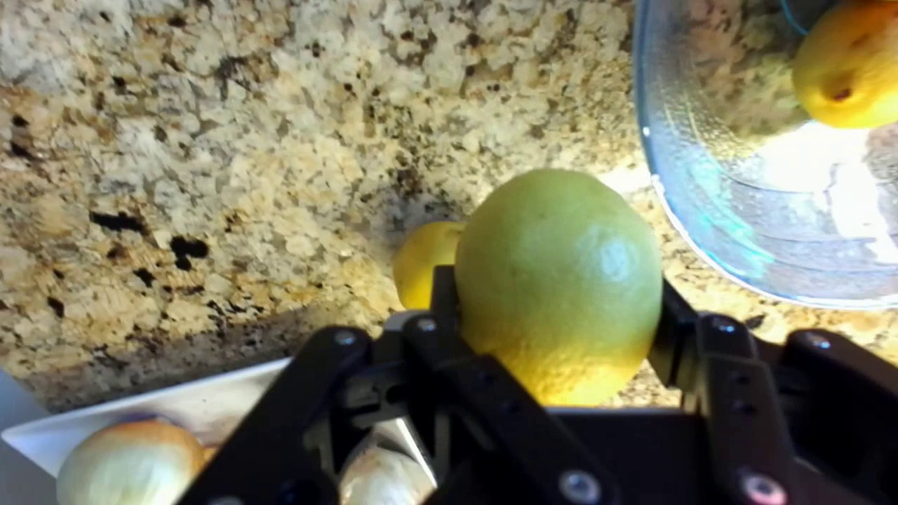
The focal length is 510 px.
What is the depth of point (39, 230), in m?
0.309
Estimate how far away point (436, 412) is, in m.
0.106
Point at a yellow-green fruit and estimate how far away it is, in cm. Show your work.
Location: (556, 257)
Edges: (473, 214), (647, 352)
Span in pixels = sqrt((647 - 473)^2 + (352 - 214)^2) = 222 px
Real span ≈ 5.8 cm
Depth = focal length * real span / span in pixels = 510 * 5.8 / 222 = 13.3 cm
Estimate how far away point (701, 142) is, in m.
0.270
